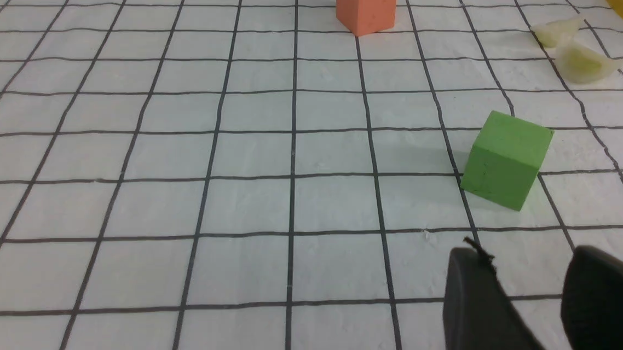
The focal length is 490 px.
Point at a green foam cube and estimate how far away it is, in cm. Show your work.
Position in the image: (511, 145)
Opposite edges: (489, 199), (521, 120)
Span in pixels = √((521 − 489)² + (199 − 120)²) = 85 px
Real span ≈ 4.6 cm
Distance from the camera = focal length × real span ÷ span in pixels = 490 × 4.6 ÷ 85 = 26.5 cm
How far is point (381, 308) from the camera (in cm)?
22.3
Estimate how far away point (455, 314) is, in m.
0.102
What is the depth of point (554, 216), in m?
0.265
